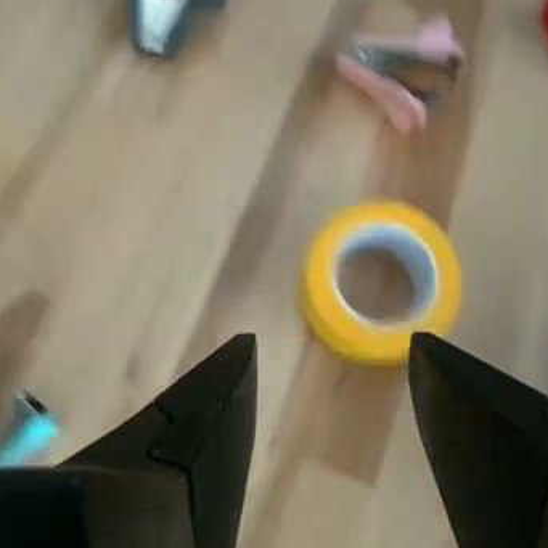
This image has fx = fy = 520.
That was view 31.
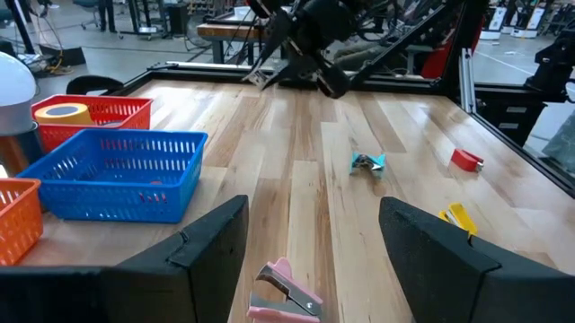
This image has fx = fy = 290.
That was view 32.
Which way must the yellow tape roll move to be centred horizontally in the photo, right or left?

Right

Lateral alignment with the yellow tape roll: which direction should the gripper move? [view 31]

Right

